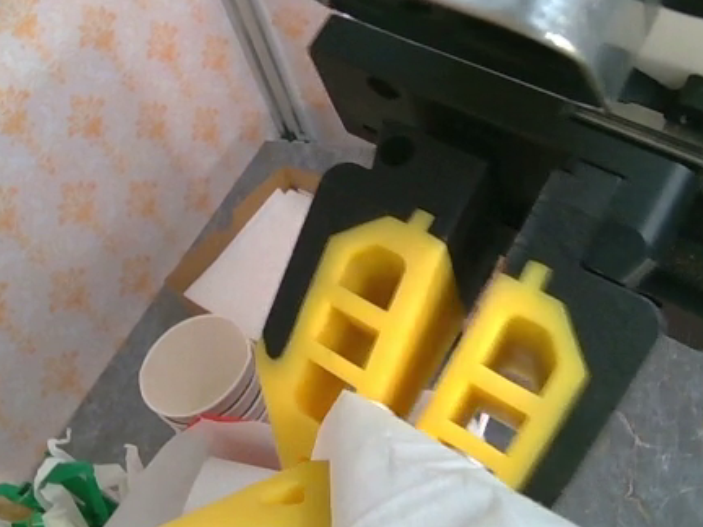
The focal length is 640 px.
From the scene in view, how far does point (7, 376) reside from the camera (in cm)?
65.0

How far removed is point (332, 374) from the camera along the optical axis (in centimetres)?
11.9

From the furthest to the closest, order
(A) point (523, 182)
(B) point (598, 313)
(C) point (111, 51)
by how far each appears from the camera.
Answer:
(C) point (111, 51)
(A) point (523, 182)
(B) point (598, 313)

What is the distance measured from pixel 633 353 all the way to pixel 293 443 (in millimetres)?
59

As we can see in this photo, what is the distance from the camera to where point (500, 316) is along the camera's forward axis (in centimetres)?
10.2

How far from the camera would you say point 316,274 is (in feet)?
0.377

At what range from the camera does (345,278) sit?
114 millimetres

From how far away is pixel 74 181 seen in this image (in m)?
0.684

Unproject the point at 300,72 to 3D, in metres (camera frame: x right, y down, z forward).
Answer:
(-0.074, -0.275, 0.914)

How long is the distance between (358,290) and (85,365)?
27.42 inches

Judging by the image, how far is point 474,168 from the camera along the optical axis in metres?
0.110

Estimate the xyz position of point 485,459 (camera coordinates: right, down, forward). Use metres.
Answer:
(0.021, 0.031, 0.102)

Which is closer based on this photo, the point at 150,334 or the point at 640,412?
the point at 640,412

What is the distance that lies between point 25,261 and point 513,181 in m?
0.641

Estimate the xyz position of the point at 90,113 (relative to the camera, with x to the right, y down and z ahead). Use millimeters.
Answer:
(-285, -164, 688)

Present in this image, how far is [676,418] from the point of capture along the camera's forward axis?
21.19 inches

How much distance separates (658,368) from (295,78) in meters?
0.619

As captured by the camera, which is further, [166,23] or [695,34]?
[166,23]

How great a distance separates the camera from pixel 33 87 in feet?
2.045

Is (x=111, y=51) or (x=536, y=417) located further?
(x=111, y=51)

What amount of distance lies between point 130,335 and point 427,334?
2.339ft

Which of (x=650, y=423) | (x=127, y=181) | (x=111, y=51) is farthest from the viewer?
(x=127, y=181)
